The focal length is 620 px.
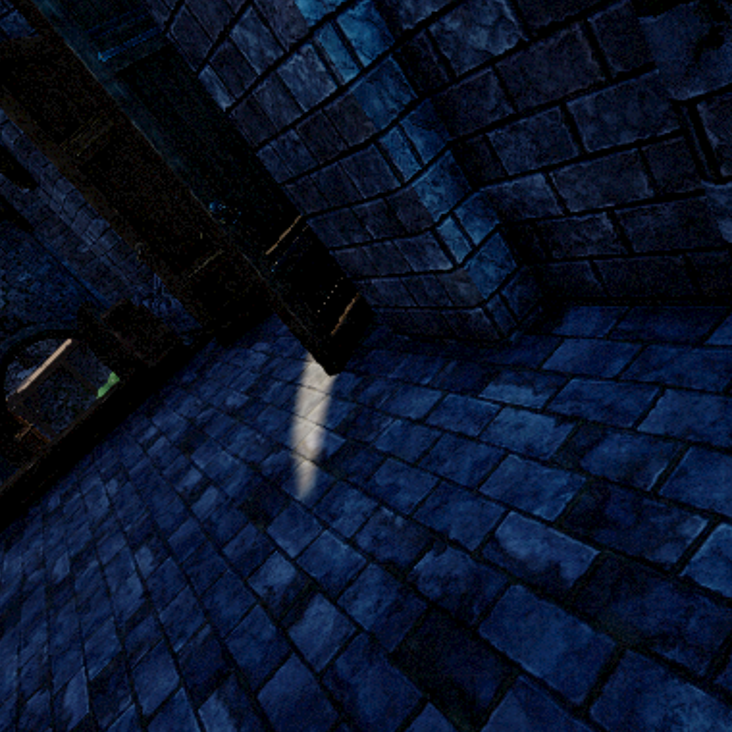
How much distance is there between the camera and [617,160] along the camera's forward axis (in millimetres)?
1867

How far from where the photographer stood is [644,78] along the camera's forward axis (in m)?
1.63

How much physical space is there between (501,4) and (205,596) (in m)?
2.36

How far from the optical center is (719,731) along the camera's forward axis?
1.05m

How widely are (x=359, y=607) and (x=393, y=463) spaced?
0.66 m

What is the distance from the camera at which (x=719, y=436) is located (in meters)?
1.56

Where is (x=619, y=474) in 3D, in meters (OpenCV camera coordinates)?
(0.71, 0.31, 1.67)

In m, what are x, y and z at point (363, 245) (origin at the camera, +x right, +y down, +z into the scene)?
(0.00, -0.53, 2.84)

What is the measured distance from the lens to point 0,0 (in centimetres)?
496

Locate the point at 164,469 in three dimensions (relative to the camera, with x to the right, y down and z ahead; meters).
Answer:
(-1.32, 0.70, 4.11)

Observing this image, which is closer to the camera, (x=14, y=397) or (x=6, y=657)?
(x=6, y=657)

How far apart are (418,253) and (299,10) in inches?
36.0

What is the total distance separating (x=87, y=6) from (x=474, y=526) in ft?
9.28

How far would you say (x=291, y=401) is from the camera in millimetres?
3635

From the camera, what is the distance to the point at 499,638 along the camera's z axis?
150cm

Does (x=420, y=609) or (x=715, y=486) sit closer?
(x=715, y=486)

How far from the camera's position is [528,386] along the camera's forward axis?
227 cm

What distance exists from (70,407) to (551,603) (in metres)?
39.5

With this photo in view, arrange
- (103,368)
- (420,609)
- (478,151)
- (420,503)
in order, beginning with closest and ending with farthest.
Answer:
(420,609) → (420,503) → (478,151) → (103,368)

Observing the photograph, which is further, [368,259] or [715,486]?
[368,259]

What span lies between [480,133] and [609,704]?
1.83 m

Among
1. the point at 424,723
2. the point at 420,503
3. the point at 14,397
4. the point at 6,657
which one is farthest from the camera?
the point at 14,397

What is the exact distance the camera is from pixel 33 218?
13.3m
